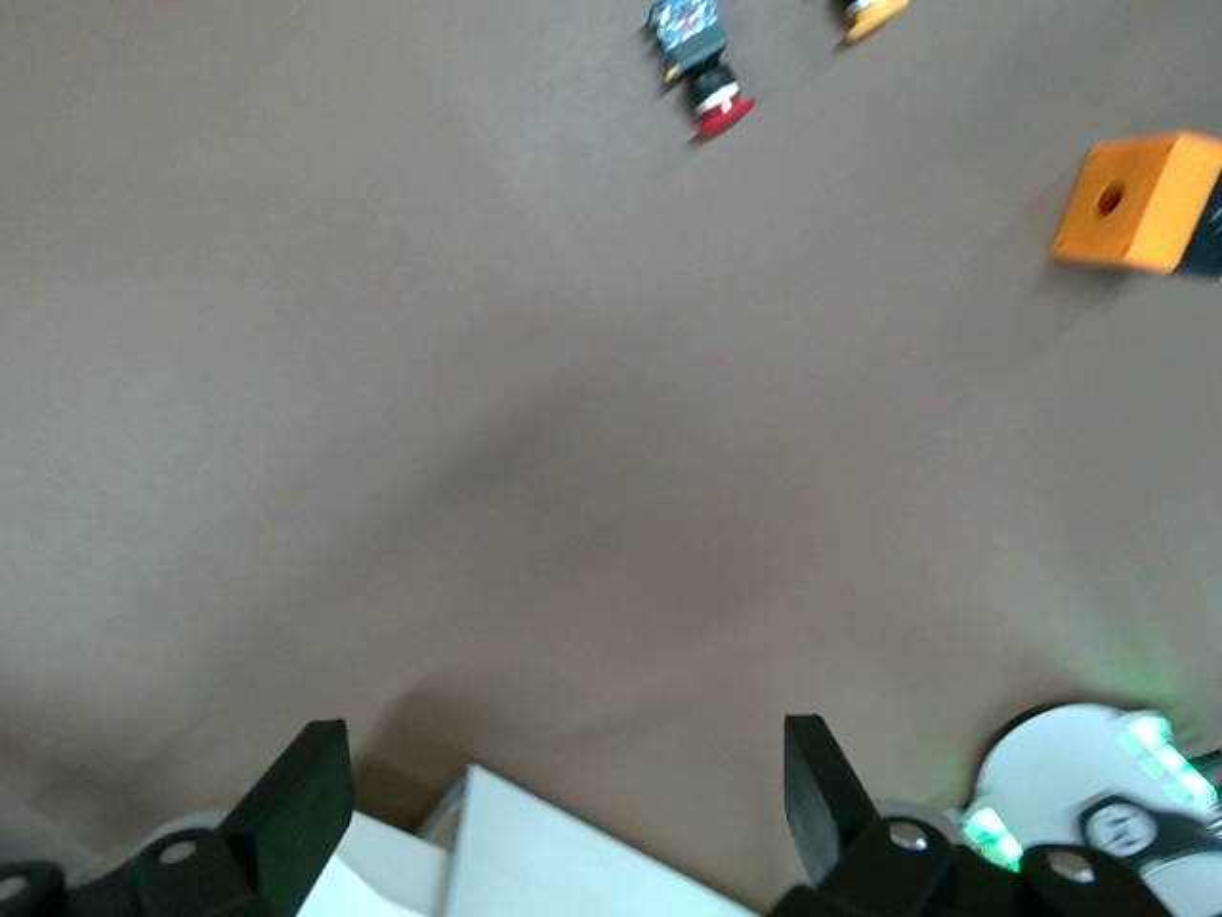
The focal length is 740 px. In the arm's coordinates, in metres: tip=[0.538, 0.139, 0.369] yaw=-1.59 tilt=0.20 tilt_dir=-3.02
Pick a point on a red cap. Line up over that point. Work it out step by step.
Red cap: at (718, 119)
Going straight down, the gripper lands at: (579, 381)
Error right in the image ≈ 0.089 m
Error up in the image ≈ 0.166 m
Image right, in the arm's axes = (cos(yaw), sin(yaw)) = (cos(-1.59), sin(-1.59)) = (-0.019, -1.000)
Image up, in the arm's axes = (-sin(yaw), cos(yaw)) = (1.000, -0.019)
Move = error right × image right + error up × image up = 0.089 × (-0.019, -1.000) + 0.166 × (1.000, -0.019) = (0.164, -0.092) m
Goal = tip + move = (0.538, 0.139) + (0.164, -0.092) = (0.702, 0.047) m
Distance to move = √(0.164² + (-0.092)²) = 0.188 m
Lined up before moving (within 0.02 m)? 0.188 ≥ 0.02, so no
